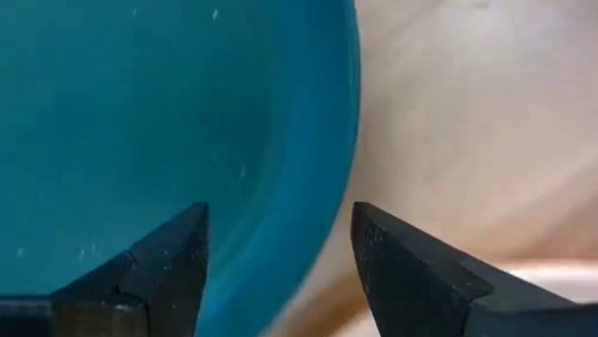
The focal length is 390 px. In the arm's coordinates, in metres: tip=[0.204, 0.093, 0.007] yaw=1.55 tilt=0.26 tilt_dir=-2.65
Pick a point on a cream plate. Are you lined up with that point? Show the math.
Cream plate: pixel (586, 282)
Spot straight below the gripper: (289, 203)
Error right in the image ~ 0.085 m
Error up in the image ~ -0.019 m
Image right, in the arm's axes = (cos(yaw), sin(yaw)) = (cos(1.55), sin(1.55)) = (0.021, 1.000)
Image up, in the arm's axes = (-sin(yaw), cos(yaw)) = (-1.000, 0.021)
Move = error right * image right + error up * image up = 0.085 * (0.021, 1.000) + (-0.019) * (-1.000, 0.021) = (0.021, 0.085) m
Target = tip + move = (0.204, 0.093) + (0.021, 0.085) = (0.225, 0.178) m
Distance to move = sqrt(0.021**2 + 0.085**2) = 0.088 m
Lined up (within 0.02 m)? 0.088 >= 0.02, so no
